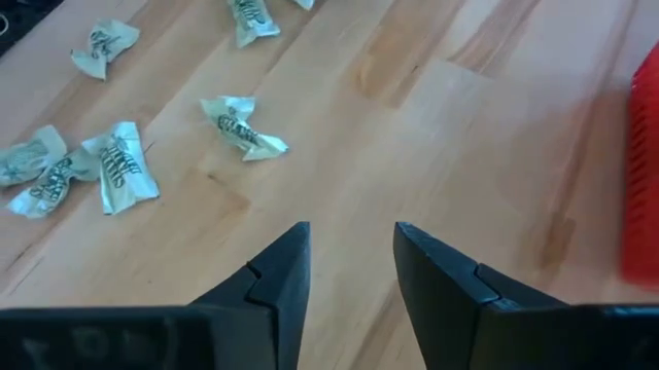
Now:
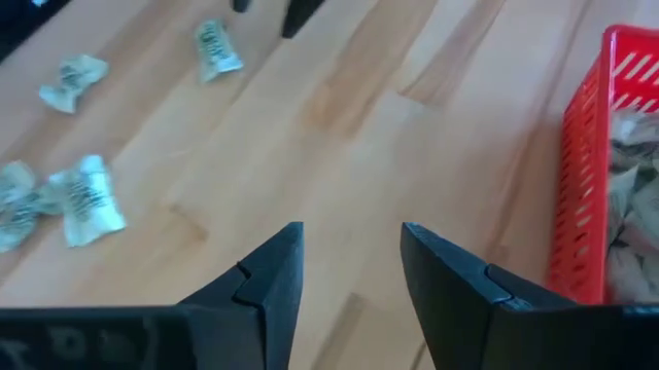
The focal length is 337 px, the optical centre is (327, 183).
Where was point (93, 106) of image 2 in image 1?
[125, 72]
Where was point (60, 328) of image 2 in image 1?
on the gripper
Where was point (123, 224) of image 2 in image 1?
[158, 191]
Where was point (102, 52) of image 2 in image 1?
[133, 19]
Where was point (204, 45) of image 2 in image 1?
[240, 9]
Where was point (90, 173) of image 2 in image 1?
[124, 138]
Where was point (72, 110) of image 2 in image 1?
[104, 76]
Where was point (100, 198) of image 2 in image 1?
[135, 164]
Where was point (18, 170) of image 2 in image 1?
[50, 135]
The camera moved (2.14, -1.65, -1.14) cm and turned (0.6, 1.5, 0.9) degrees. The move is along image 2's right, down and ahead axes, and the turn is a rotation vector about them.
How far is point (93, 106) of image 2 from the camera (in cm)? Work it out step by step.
In image 1: (125, 72)
Lens distortion: small
Corrected for the turn = (125, 72) rotated by (-0.6, -1.5, -0.9) degrees = (112, 77)
Parallax in y = 77 - 106 = -29 px
Pixels from centre = 77 - 183 = -106 px
Depth = (focal length * move down - pixels from centre * move ahead) / parallax = (337 * (-1.65) - (-106) * (-1.14)) / (-29) = (-556.05 - 120.84) / (-29) = -676.89 / (-29) = 23.3 cm
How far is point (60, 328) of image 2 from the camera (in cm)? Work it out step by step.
In image 1: it moves with the camera, so can't triangulate
Depth: about 3.4 cm
